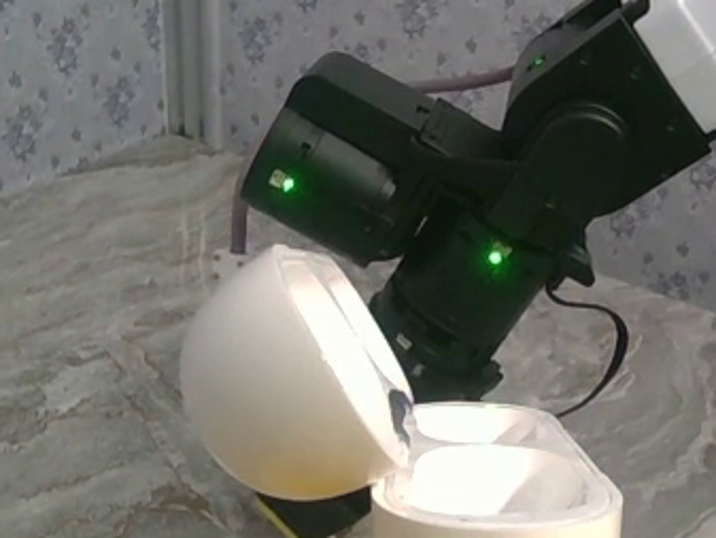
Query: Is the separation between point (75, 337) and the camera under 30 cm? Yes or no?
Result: no
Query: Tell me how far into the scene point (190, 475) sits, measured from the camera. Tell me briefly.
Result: Close to 46.7 cm.
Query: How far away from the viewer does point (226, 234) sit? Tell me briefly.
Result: About 71.2 cm.
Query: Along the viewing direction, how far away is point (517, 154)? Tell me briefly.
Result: The depth is 29.8 cm.
